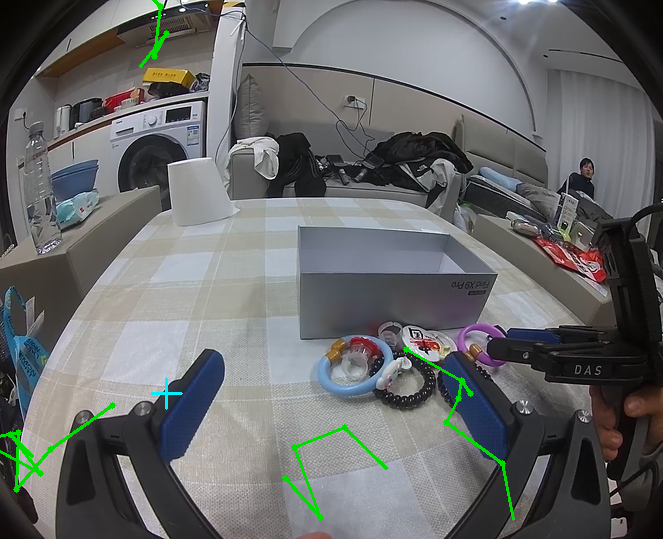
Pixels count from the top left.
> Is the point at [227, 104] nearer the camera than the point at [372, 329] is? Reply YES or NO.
NO
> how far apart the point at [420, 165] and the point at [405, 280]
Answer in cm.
approximately 145.4 cm
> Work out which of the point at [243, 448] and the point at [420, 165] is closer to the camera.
the point at [243, 448]
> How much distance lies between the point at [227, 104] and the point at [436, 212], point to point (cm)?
approximately 134.2 cm
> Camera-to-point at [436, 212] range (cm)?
approximately 140.2 cm
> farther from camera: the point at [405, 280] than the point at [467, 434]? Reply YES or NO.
YES
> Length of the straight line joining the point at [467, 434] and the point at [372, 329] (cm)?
approximately 11.5 cm
